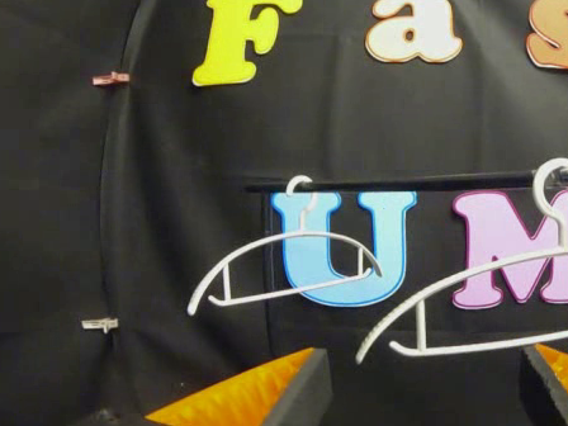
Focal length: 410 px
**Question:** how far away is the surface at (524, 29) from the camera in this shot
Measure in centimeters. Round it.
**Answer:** Roughly 77 centimeters.

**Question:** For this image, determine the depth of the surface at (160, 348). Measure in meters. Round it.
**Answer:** 1.03 meters or so.

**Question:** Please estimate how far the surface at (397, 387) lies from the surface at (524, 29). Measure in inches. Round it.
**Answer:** Around 42 inches.

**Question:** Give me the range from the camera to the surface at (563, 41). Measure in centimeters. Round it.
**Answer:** Maybe 74 centimeters.

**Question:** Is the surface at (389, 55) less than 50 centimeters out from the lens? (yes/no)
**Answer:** no

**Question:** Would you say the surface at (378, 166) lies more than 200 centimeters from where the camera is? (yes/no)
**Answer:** no

